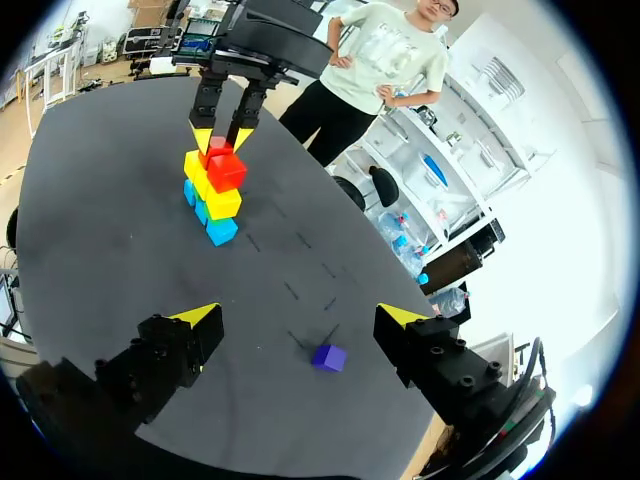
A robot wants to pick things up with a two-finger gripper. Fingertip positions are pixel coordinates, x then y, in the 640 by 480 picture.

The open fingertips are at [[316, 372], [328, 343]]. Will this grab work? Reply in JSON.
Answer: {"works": true}

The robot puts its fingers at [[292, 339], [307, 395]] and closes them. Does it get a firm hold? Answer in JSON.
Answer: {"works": false, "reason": "misses"}

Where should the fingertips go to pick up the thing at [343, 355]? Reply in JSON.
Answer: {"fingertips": [[314, 333], [330, 385]]}

